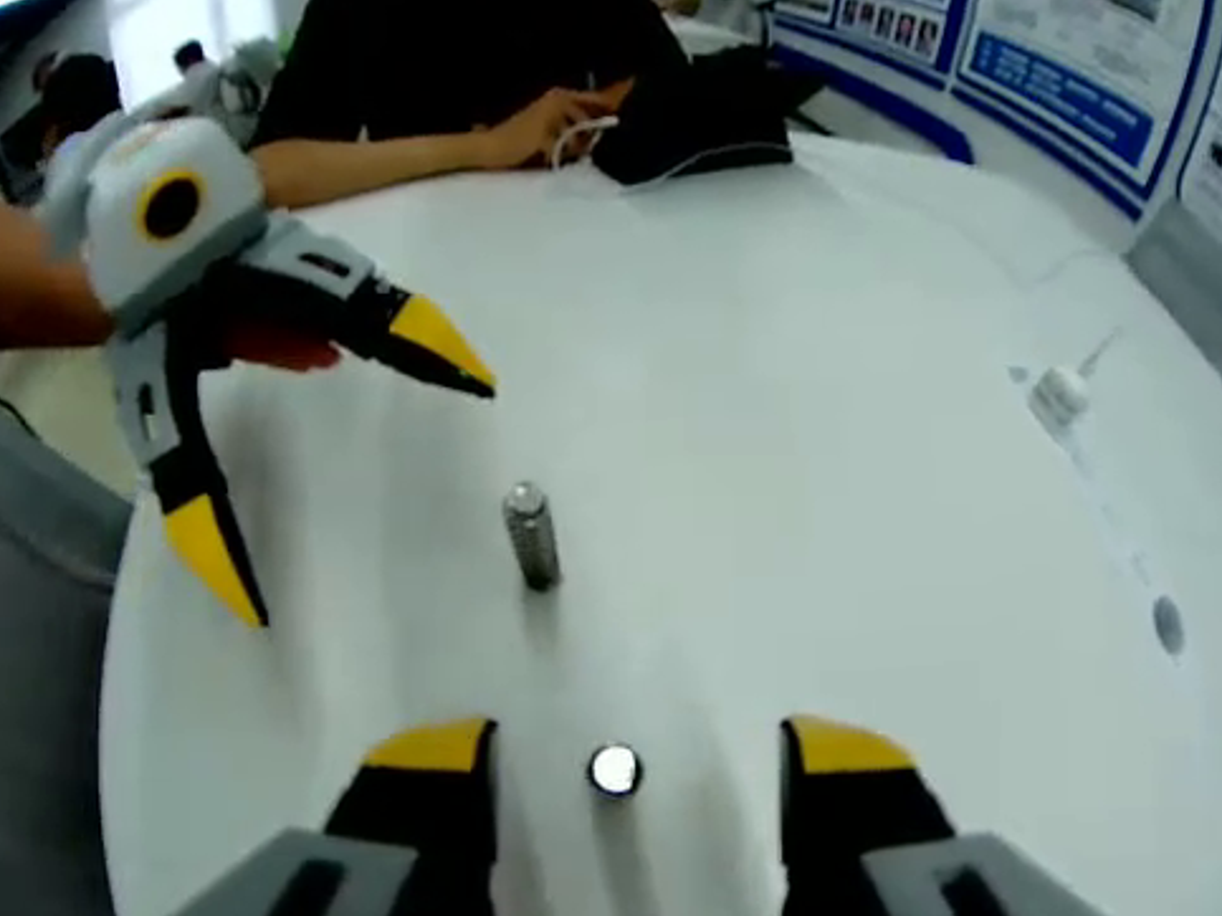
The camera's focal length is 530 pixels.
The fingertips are 57 mm off the table.
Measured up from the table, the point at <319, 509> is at 0 mm.
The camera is 194 mm above the table.
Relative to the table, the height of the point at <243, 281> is 109 mm.
